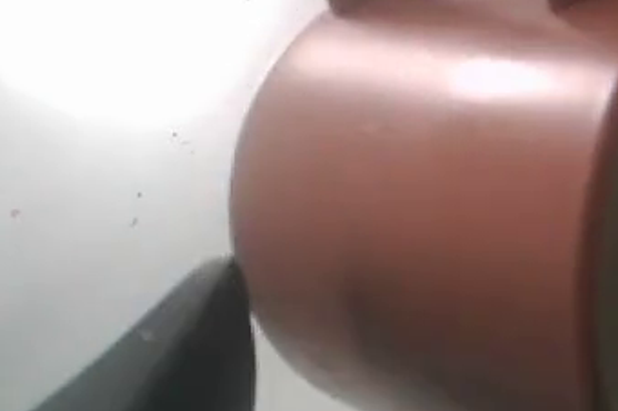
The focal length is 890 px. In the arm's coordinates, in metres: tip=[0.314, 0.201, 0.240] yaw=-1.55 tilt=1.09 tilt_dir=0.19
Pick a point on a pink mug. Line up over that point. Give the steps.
Pink mug: at (424, 213)
Going straight down, the gripper lands at: (432, 335)
Error right in the picture ~ 0.003 m
Error up in the picture ~ 0.009 m
Picture right, in the arm's axes = (cos(yaw), sin(yaw)) = (cos(-1.55), sin(-1.55)) = (0.021, -1.000)
Picture up, in the arm's axes = (-sin(yaw), cos(yaw)) = (1.000, 0.021)
Move = error right * picture right + error up * picture up = 0.003 * (0.021, -1.000) + 0.009 * (1.000, 0.021) = (0.009, -0.003) m
New position = tip + move = (0.314, 0.201) + (0.009, -0.003) = (0.323, 0.198) m
Distance to move = sqrt(0.009**2 + (-0.003)**2) = 0.009 m
Lined up already (within 0.02 m)? 0.009 < 0.02, so yes
